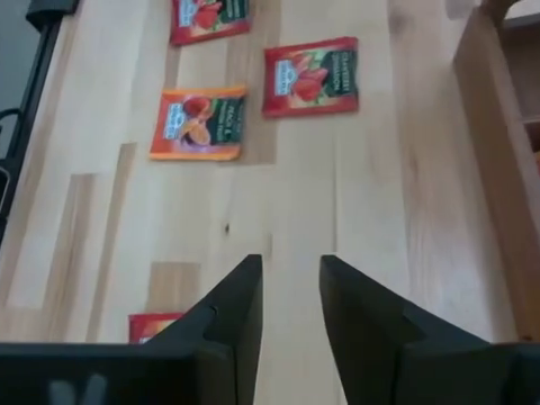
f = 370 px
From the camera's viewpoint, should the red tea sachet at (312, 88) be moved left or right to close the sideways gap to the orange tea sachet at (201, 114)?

left

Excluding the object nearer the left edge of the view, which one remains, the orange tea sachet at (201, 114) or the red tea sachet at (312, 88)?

the red tea sachet

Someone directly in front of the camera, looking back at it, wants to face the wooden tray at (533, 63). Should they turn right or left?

left

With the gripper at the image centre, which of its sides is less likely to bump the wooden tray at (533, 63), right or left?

left

